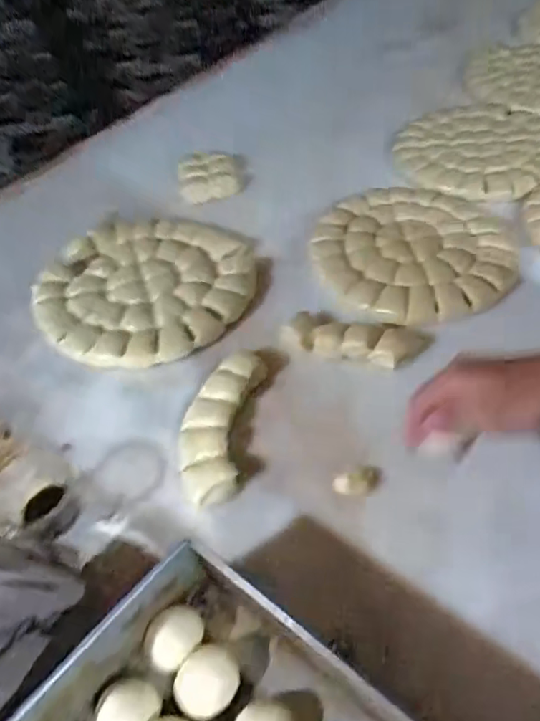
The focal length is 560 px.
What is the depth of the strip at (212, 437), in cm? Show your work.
Edges: (239, 351), (198, 506)
Physical span ~ 18.1 cm
Apparent span = sqrt((239 - 198)**2 + (506 - 351)**2) = 160 px
Depth = focal length * physical span / apparent span = 560 * 18.1 / 160 = 63.4 cm
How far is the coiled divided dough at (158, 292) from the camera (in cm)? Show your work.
Edges: (31, 292), (256, 292)
Physical span ~ 32.3 cm
Apparent span = 256 - 31 = 225 px
Depth = focal length * physical span / apparent span = 560 * 32.3 / 225 = 80.4 cm
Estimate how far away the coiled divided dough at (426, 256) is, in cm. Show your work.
Edges: (309, 256), (519, 256)
Physical span ~ 29.8 cm
Apparent span = 519 - 309 = 210 px
Depth = focal length * physical span / apparent span = 560 * 29.8 / 210 = 79.5 cm
